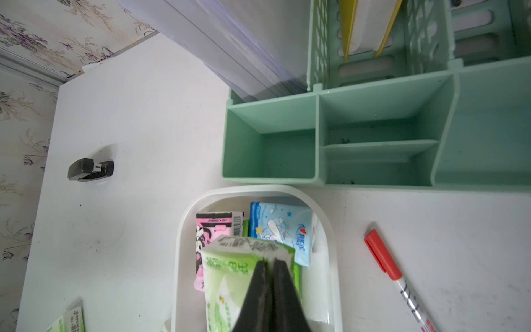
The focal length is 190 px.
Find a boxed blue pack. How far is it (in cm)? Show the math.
Location: (282, 224)
Edge pixels: (249, 230), (312, 237)
Size in the image = sqrt((312 - 249)**2 + (237 - 230)**2) = 63 px
Physical size ~ 6.8 cm
Distance = focal length * physical size / size in the image = 190 * 6.8 / 63 = 20.5 cm
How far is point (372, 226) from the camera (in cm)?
18.6
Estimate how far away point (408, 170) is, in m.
0.176
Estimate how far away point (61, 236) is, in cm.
40.7
